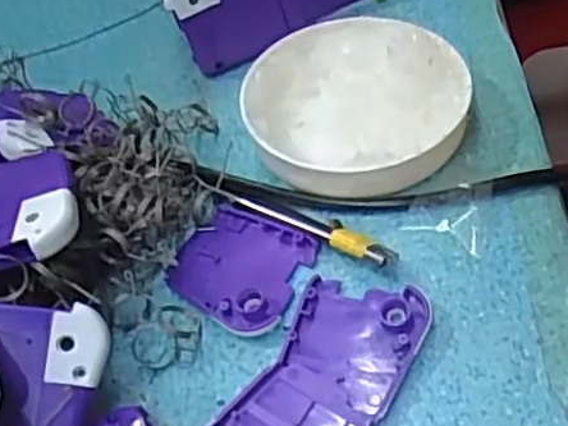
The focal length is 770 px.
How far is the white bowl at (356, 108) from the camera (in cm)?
37.2
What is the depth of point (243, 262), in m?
0.331
